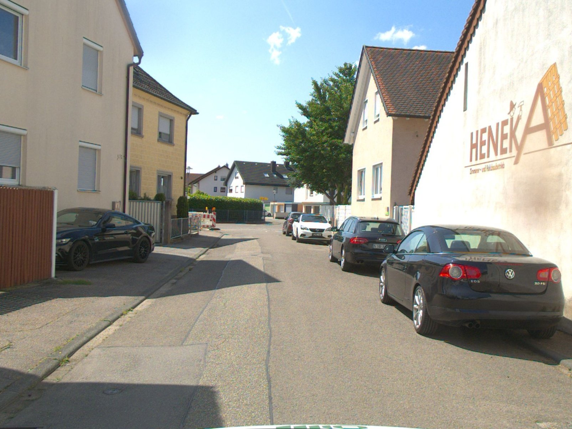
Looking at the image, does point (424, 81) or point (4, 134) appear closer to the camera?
point (4, 134)

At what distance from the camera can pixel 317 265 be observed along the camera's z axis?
16.4 meters

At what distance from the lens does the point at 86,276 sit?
1222 cm

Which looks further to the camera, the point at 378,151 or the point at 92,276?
the point at 378,151

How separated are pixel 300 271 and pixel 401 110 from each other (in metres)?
9.24

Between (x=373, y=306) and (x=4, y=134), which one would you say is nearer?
(x=373, y=306)

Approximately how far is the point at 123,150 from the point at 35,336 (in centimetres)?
1326

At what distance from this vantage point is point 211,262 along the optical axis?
17.6 meters

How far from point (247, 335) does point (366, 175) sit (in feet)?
65.1

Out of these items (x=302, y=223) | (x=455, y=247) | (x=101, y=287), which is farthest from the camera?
(x=302, y=223)

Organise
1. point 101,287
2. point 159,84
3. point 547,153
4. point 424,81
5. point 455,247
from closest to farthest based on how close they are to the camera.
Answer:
point 455,247 → point 547,153 → point 101,287 → point 424,81 → point 159,84

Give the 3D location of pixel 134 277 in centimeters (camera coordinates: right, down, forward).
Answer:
(-333, 132, 1275)

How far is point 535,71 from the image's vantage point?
9.15 meters

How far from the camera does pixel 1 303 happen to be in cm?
864

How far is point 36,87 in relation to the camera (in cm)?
1501

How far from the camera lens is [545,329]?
7.49m

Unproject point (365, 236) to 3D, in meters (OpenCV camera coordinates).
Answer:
(2.05, 0.55, 14.80)

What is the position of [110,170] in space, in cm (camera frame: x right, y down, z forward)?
(-562, -134, 1853)

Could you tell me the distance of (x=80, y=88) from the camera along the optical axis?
16877 mm

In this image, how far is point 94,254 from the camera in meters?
13.5

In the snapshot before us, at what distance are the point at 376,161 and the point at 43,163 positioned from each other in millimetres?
13710

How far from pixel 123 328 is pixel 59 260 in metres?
5.65

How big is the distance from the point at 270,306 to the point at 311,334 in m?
1.96
